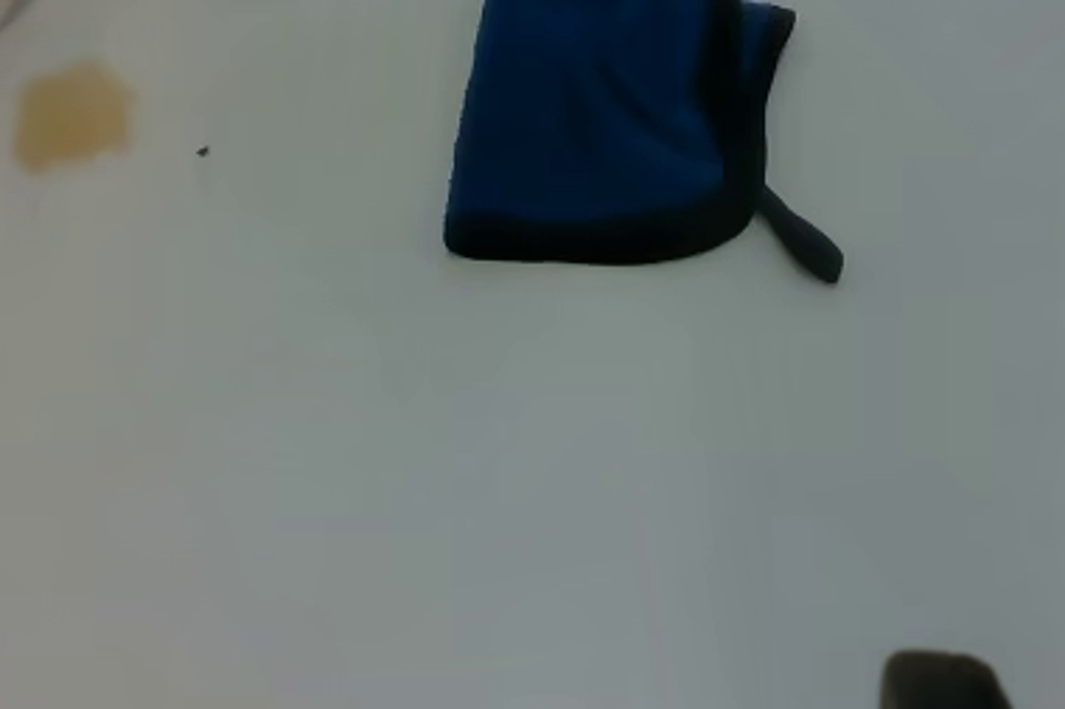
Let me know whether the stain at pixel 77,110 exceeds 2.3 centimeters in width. yes
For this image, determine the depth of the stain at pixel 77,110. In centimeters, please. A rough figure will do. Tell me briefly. Estimated at 60 centimeters.
